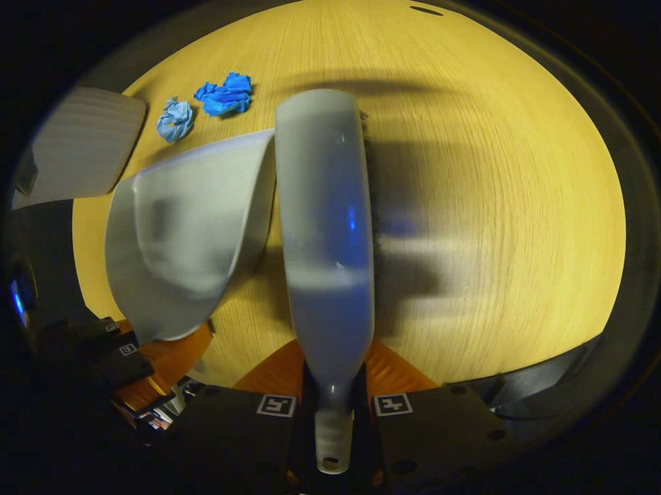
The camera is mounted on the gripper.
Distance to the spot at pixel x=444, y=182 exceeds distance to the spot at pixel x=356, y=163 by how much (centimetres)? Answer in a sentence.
The additional distance from the camera to the spot at pixel x=444, y=182, beyond the spot at pixel x=356, y=163, is 4.9 cm.
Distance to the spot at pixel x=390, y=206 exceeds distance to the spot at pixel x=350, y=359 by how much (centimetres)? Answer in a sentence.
The additional distance from the camera to the spot at pixel x=390, y=206, beyond the spot at pixel x=350, y=359, is 5.7 cm.
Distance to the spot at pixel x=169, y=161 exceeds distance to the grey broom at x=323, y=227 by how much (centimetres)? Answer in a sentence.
The additional distance from the camera to the spot at pixel x=169, y=161, beyond the grey broom at x=323, y=227, is 10.0 cm.
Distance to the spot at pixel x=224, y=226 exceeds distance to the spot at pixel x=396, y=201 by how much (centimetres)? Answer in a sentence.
The additional distance from the camera to the spot at pixel x=224, y=226, beyond the spot at pixel x=396, y=201, is 3.5 cm.
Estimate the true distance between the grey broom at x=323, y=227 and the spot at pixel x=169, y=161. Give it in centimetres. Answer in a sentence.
The straight-line distance between the grey broom at x=323, y=227 and the spot at pixel x=169, y=161 is 22.0 cm.
